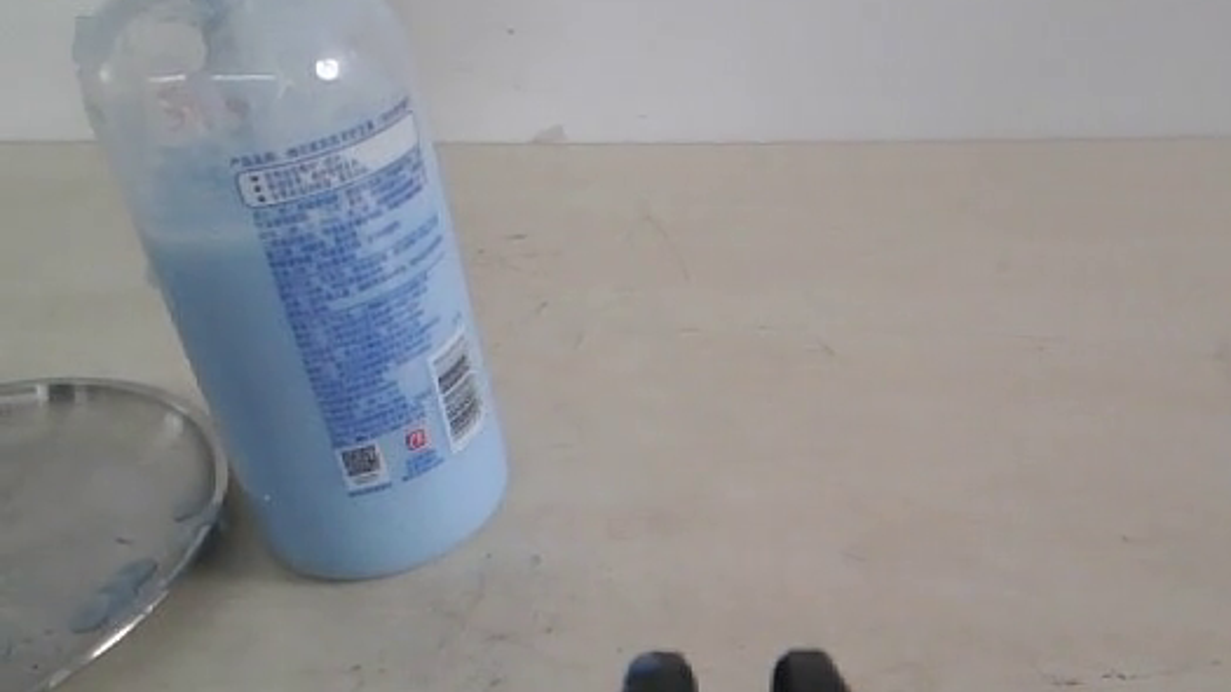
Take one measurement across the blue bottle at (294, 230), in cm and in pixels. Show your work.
Actual size ≈ 8.5 cm
Edges: (153, 277), (442, 181)
Size in the image = √((442 − 153)² + (277 − 181)²) = 305 px
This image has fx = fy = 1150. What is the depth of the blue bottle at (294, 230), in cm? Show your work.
Distance from the camera = focal length × actual size / size in the image = 1150 × 8.5 / 305 = 32.0 cm
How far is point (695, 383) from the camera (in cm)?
47.7
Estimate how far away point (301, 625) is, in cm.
37.8
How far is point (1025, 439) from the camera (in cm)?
43.2
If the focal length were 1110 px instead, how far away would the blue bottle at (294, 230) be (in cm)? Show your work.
Distance from the camera = focal length × actual size / size in the image = 1110 × 8.5 / 305 = 30.9 cm
